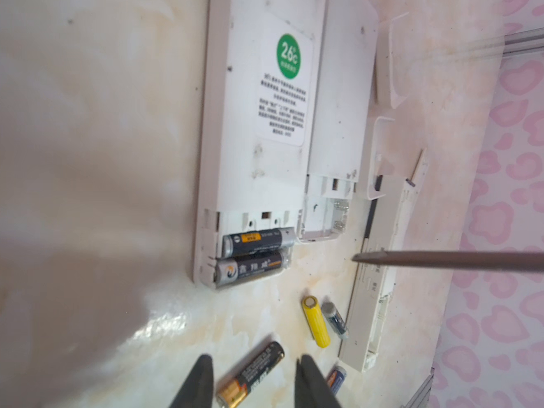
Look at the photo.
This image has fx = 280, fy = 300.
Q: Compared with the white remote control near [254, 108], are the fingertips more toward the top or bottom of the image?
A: Bottom
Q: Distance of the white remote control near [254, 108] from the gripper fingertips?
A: Roughly 3.5 in
